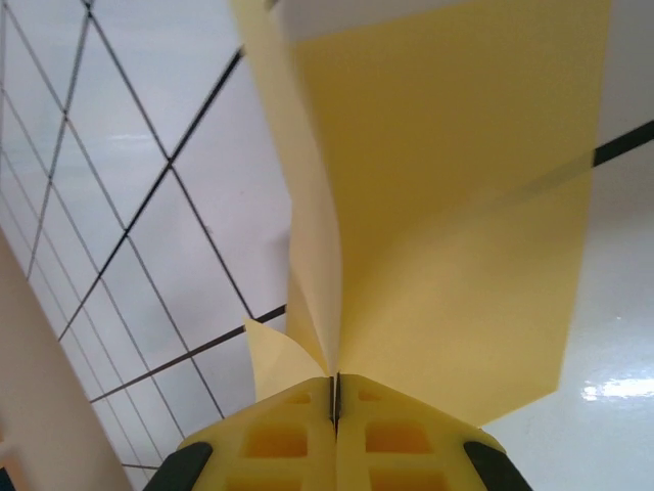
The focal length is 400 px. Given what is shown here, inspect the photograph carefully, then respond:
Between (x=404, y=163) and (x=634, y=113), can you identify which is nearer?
(x=634, y=113)

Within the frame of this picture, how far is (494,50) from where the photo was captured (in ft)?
0.335

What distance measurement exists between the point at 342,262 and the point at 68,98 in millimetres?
257

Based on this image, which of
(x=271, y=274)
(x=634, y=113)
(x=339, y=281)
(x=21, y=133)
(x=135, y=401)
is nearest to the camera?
(x=634, y=113)

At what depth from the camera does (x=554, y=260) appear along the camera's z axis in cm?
10.8

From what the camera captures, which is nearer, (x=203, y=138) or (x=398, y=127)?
(x=398, y=127)

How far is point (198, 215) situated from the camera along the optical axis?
0.222 metres

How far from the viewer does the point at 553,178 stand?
103mm

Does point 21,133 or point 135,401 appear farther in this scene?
point 135,401

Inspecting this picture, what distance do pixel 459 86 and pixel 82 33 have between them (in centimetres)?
24.2

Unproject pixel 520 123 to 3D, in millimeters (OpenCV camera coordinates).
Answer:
(50, -33, 104)

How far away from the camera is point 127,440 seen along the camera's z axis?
507mm

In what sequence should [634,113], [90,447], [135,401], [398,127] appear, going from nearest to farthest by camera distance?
[634,113], [398,127], [135,401], [90,447]

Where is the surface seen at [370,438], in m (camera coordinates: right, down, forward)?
(0.007, 0.032, 0.068)

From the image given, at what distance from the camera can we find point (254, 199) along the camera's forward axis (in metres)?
0.186

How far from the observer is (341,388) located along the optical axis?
8.3 centimetres

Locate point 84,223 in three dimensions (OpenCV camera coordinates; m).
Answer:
(-0.211, -0.023, 0.349)

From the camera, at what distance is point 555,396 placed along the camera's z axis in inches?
4.84

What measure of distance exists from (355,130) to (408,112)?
0.061ft

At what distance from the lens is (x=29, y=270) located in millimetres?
560

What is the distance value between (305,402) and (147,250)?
0.238m

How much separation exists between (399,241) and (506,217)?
0.114 feet

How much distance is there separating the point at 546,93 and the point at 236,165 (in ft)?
0.427
